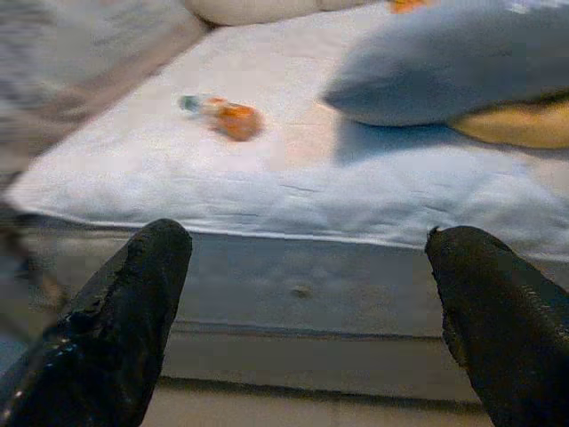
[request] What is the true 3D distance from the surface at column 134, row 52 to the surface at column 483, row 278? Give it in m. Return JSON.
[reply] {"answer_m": 1.128}
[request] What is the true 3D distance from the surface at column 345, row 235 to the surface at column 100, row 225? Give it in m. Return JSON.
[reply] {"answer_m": 0.387}
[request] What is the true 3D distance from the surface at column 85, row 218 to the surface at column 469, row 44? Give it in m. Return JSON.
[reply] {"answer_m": 0.593}
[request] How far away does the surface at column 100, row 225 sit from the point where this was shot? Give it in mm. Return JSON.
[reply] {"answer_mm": 581}
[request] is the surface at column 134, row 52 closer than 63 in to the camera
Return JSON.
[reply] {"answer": true}
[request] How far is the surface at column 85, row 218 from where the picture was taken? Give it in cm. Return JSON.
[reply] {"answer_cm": 58.4}
